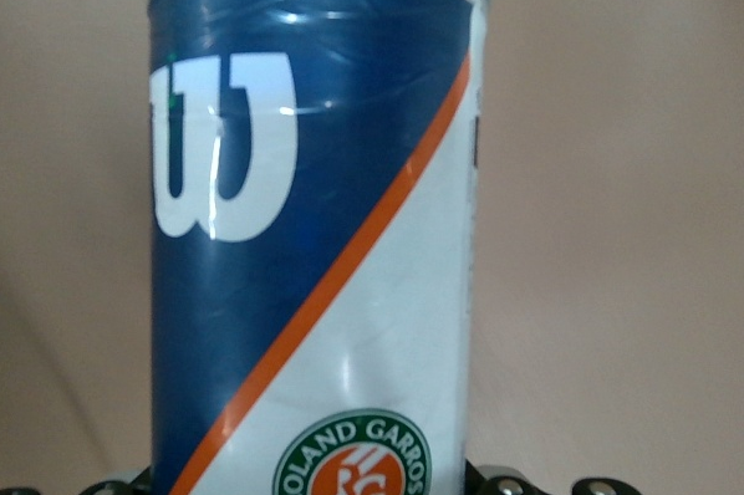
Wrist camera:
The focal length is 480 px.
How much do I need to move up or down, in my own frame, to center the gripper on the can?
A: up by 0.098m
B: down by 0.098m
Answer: A: up by 0.098m
